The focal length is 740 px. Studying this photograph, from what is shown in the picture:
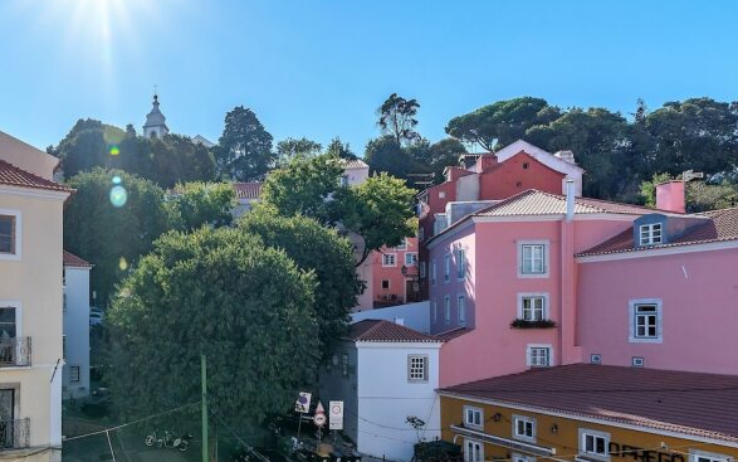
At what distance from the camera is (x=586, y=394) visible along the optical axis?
2795 centimetres

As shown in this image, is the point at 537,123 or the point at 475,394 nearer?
the point at 475,394

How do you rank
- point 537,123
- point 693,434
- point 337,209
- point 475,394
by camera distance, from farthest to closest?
point 537,123 → point 337,209 → point 475,394 → point 693,434

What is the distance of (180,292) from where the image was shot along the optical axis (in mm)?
30748

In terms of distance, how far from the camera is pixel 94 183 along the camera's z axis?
47.4m

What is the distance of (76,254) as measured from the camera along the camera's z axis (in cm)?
4587

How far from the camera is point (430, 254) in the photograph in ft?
158

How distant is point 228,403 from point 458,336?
35.3ft

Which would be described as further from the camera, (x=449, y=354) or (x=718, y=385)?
(x=449, y=354)

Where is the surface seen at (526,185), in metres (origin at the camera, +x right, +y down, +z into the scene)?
(10.54, -3.04, 49.69)

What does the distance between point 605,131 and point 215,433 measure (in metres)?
53.9

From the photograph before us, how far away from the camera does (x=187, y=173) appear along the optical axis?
2978 inches

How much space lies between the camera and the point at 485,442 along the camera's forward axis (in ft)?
100

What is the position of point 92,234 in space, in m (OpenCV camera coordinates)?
(-17.04, 0.23, 46.10)

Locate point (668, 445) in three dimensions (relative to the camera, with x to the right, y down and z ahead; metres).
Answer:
(9.06, 6.47, 22.43)

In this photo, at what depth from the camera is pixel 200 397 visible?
97.8ft

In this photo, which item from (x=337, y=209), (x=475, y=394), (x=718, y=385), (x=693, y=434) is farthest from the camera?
(x=337, y=209)

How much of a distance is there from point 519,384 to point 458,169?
24553 mm

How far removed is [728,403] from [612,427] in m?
3.64

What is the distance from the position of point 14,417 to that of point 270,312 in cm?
1076

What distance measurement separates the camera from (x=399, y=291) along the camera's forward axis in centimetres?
5980

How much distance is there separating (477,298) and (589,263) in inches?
209
